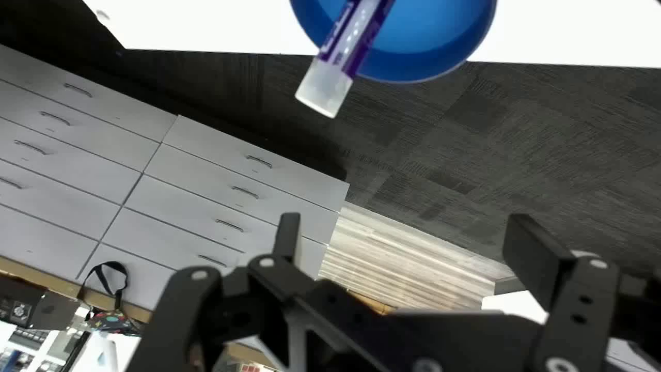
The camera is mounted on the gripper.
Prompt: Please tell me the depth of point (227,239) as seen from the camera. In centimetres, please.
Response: 154.2

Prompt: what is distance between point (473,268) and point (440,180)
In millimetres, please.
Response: 1083

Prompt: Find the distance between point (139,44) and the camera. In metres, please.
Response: 0.348

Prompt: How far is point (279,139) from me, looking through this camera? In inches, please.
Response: 69.7

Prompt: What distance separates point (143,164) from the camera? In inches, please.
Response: 62.4

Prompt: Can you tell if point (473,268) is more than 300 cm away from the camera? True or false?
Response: false

